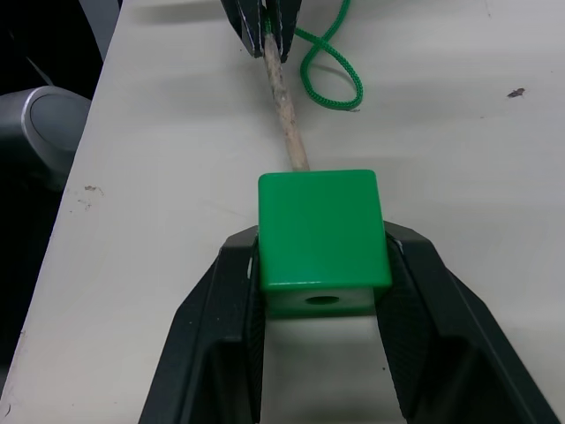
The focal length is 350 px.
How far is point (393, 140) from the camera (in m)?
0.12
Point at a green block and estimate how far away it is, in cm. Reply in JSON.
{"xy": [322, 243], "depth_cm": 7.6}
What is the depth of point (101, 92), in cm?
13.9
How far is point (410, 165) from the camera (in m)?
0.11
